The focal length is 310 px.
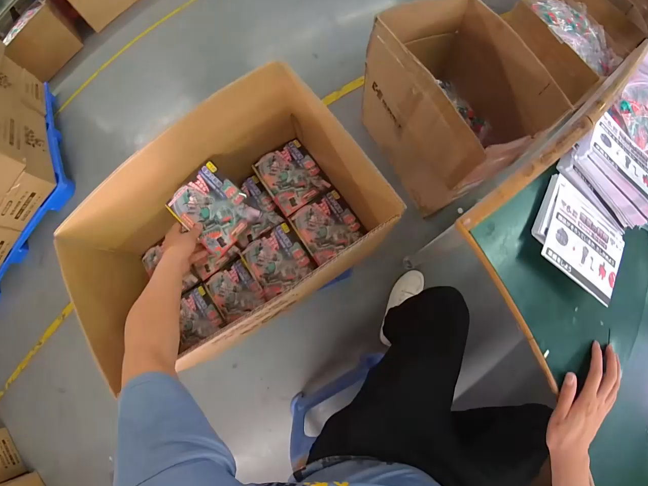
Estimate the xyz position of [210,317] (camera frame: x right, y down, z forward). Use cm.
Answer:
(-30.8, 20.2, 79.3)

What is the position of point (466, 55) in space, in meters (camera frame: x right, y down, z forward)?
(0.523, -0.683, 0.906)

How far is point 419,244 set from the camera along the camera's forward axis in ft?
3.79

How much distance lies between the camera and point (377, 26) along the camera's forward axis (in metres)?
0.65

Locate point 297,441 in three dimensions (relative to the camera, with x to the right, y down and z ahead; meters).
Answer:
(-0.067, 0.534, 0.718)

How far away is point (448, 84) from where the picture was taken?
1.04 metres

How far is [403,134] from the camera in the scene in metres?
0.85

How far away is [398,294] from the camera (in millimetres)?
1052

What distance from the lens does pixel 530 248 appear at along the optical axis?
313 millimetres

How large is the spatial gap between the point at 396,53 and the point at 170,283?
2.324 feet

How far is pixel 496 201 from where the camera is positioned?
279mm

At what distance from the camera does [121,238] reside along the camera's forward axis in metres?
0.61

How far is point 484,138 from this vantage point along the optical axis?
0.95 meters
